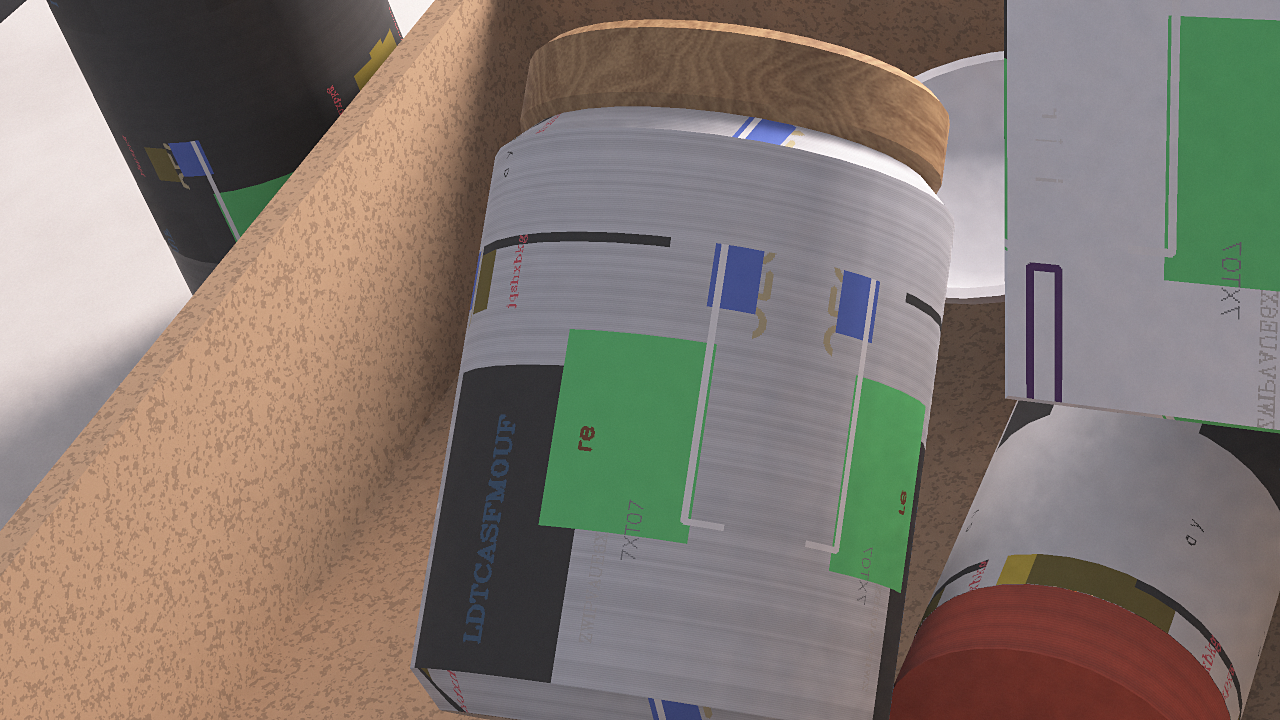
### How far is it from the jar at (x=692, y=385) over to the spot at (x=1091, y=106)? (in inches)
2.9 inches

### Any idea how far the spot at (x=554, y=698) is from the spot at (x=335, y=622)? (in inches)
6.9 inches

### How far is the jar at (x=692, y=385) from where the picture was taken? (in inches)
15.1 inches

